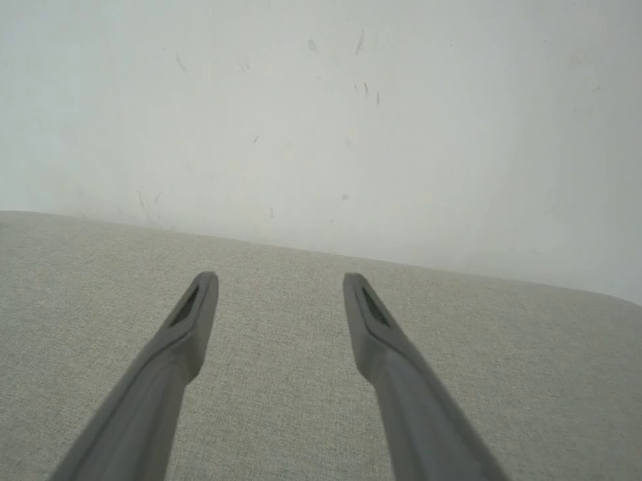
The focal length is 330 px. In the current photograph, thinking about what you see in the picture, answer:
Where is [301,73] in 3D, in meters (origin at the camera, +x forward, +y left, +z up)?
(0.480, 0.028, 0.236)

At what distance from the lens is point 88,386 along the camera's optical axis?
0.228 m

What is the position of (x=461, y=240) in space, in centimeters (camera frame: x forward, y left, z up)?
(55.7, -22.3, -0.1)

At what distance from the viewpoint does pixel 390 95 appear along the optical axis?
478 millimetres

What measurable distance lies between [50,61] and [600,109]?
821mm

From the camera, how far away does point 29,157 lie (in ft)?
2.015

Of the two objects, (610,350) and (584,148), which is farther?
(584,148)

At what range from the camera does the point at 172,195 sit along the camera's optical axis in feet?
1.980

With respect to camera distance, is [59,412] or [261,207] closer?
[59,412]

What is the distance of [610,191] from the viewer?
1.611 ft

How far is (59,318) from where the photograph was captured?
11.20 inches

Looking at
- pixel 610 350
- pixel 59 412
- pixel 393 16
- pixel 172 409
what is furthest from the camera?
pixel 393 16

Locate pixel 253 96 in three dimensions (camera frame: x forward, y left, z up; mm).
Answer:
(503, 102, 217)

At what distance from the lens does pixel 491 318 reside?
1.195 feet

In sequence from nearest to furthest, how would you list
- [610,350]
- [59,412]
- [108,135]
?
[59,412] < [610,350] < [108,135]

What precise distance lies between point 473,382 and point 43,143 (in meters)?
0.804

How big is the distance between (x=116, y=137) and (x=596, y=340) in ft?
2.431

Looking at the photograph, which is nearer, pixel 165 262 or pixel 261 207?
pixel 165 262

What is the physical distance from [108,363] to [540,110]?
57.0 centimetres

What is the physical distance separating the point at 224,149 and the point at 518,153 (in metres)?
0.436

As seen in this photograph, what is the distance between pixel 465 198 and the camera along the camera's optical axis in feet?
1.726

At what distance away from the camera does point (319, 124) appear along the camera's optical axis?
50.8 cm

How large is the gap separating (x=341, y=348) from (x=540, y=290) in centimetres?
28.8
